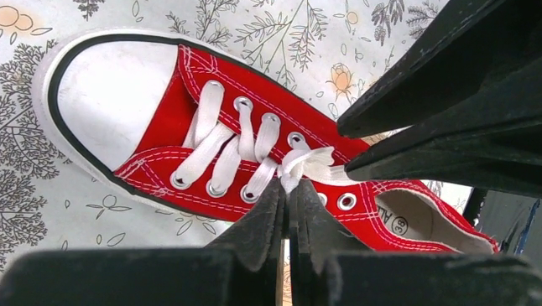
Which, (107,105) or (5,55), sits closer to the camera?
(107,105)

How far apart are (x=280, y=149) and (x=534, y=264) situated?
29.2 centimetres

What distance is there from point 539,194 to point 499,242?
0.224 m

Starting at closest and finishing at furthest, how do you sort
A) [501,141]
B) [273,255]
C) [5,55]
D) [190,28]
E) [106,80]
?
1. [273,255]
2. [501,141]
3. [106,80]
4. [5,55]
5. [190,28]

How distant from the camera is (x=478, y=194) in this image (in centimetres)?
29.6

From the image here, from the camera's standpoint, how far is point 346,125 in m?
0.139

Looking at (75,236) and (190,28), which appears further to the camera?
(190,28)

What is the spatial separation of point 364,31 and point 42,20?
20.1 cm

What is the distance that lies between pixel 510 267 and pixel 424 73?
94 millimetres

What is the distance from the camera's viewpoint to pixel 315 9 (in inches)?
9.72

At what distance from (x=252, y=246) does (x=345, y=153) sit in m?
0.116

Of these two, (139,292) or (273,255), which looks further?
(273,255)

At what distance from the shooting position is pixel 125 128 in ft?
0.531

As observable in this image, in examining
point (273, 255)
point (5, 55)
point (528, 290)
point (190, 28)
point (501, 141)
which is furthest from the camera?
point (190, 28)

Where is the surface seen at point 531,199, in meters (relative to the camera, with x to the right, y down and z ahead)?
(0.240, 0.044, 0.314)

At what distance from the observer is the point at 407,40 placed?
0.902 feet

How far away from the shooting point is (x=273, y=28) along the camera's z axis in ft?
0.772

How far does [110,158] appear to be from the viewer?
16.4cm

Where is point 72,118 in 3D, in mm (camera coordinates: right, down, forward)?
(-83, -15, 157)

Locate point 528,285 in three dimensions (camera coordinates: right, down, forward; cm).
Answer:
(2.3, 1.2, 3.0)

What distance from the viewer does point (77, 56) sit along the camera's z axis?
6.08 inches

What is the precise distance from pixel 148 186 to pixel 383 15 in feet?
0.692

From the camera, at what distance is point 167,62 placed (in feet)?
0.561
